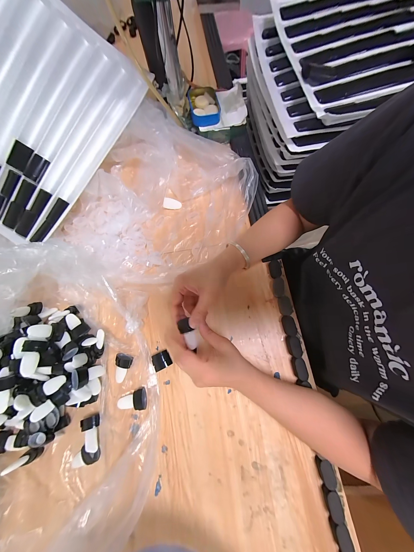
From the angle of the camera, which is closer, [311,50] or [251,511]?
[251,511]

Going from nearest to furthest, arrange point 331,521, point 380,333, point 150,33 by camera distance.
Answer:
1. point 380,333
2. point 331,521
3. point 150,33

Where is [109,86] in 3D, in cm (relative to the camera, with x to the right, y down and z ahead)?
(-23.1, -44.5, 41.9)

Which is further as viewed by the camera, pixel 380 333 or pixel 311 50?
pixel 311 50

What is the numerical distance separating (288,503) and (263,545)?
0.068m

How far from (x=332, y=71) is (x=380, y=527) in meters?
1.178

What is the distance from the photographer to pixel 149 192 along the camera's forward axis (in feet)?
1.442

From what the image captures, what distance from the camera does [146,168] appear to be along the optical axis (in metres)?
0.439

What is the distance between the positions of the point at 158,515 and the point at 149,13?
84.0 cm

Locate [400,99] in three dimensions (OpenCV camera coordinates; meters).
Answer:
(0.186, -0.170, 0.171)

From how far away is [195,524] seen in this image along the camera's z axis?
0.928 ft

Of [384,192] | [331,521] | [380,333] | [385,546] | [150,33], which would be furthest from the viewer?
[385,546]

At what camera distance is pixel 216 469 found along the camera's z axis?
11.79 inches

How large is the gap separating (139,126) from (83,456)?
0.684m

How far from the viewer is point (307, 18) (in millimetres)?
369

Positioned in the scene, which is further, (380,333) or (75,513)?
(75,513)

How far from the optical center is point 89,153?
0.427 m

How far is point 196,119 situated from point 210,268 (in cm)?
38.7

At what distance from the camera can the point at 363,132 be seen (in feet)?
0.655

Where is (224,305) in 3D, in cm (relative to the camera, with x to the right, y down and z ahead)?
(3.5, 6.1, 36.6)

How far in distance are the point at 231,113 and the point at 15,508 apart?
852 millimetres

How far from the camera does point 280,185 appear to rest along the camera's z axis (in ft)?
1.515

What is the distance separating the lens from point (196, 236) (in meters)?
0.407
